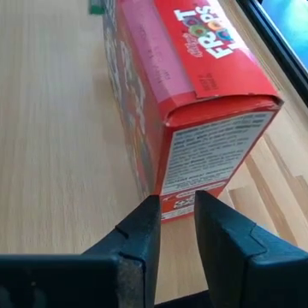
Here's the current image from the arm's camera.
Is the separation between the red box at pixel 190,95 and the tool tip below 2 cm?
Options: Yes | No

No

